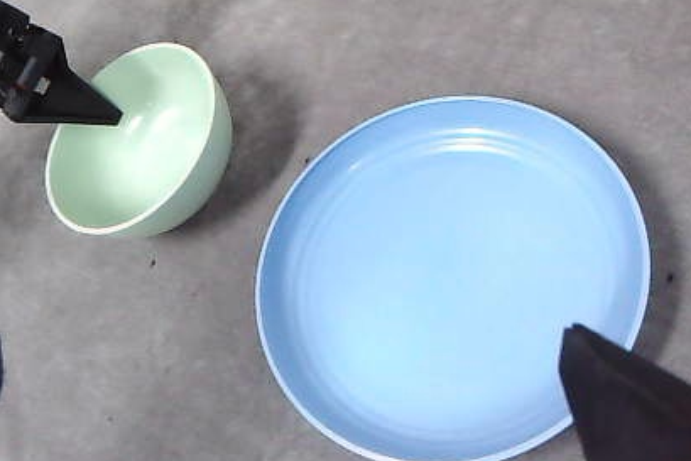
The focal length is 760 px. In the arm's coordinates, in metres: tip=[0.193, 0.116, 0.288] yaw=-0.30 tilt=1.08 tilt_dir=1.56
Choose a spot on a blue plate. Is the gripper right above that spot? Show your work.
Blue plate: pixel (463, 228)
Spot straight below the gripper: below the picture
Gap right in the picture ~ -0.018 m
Gap up in the picture ~ 0.168 m
Picture right, in the arm's axes = (cos(yaw), sin(yaw)) = (cos(-0.30), sin(-0.30)) = (0.955, -0.296)
Picture up, in the arm's axes = (-sin(yaw), cos(yaw)) = (0.296, 0.955)
Move = gap right * picture right + gap up * picture up = -0.018 * (0.955, -0.296) + 0.168 * (0.296, 0.955) = (0.033, 0.166) m
New position = tip + move = (0.193, 0.116) + (0.033, 0.166) = (0.226, 0.282) m
Distance to move = sqrt(0.033**2 + 0.166**2) = 0.169 m
Lined up (within 0.02 m)? 0.169 >= 0.02, so no
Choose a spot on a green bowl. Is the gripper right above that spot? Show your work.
Green bowl: pixel (134, 178)
Spot straight below the gripper: below the picture
Gap right in the picture ~ -0.231 m
Gap up in the picture ~ 0.255 m
Picture right, in the arm's axes = (cos(yaw), sin(yaw)) = (cos(-0.30), sin(-0.30)) = (0.955, -0.296)
Picture up, in the arm's axes = (-sin(yaw), cos(yaw)) = (0.296, 0.955)
Move = gap right * picture right + gap up * picture up = -0.231 * (0.955, -0.296) + 0.255 * (0.296, 0.955) = (-0.145, 0.312) m
New position = tip + move = (0.193, 0.116) + (-0.145, 0.312) = (0.048, 0.428) m
Distance to move = sqrt((-0.145)**2 + 0.312**2) = 0.344 m
Lined up (within 0.02 m)? 0.344 >= 0.02, so no
